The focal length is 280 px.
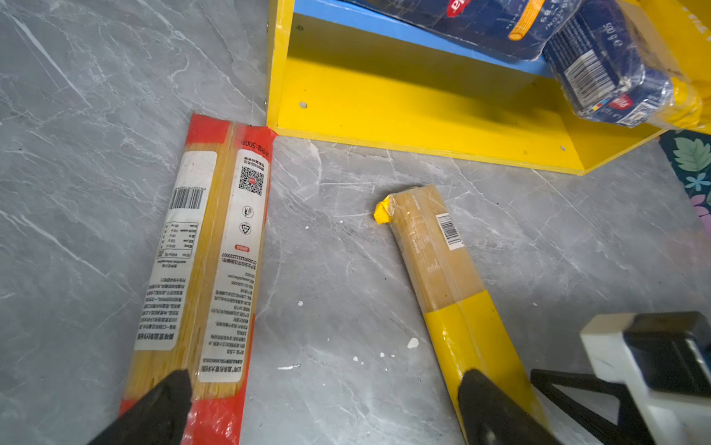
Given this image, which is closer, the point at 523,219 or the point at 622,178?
the point at 523,219

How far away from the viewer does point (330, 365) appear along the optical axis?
9.72 inches

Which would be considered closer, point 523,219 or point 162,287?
point 162,287

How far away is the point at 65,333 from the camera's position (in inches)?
7.30

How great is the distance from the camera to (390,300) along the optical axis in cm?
29.3

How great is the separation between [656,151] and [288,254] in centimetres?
76.5

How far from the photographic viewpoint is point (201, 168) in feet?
0.791

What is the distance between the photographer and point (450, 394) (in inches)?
10.57

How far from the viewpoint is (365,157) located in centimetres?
35.3

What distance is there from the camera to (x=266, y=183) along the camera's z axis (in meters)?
0.271

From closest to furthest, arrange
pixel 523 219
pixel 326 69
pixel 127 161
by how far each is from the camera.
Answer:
pixel 127 161, pixel 326 69, pixel 523 219

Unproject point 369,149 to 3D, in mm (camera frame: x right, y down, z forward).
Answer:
(15, -87, 360)

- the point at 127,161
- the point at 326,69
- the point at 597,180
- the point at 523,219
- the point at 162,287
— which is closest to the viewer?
the point at 162,287

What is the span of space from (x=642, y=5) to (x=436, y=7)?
10.64 inches

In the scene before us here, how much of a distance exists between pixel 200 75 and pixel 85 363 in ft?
0.951

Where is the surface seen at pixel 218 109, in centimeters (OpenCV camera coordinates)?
(-15.7, -12.0, 30.3)

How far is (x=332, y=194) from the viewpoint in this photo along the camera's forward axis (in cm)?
31.5

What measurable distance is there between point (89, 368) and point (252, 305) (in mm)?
123

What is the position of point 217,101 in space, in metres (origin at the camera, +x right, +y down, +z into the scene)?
(-0.160, -0.130, 0.306)

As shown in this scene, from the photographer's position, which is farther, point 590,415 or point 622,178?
point 622,178

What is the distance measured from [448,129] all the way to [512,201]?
13.1 centimetres

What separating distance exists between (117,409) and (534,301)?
1.414 feet

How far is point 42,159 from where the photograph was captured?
0.221 m
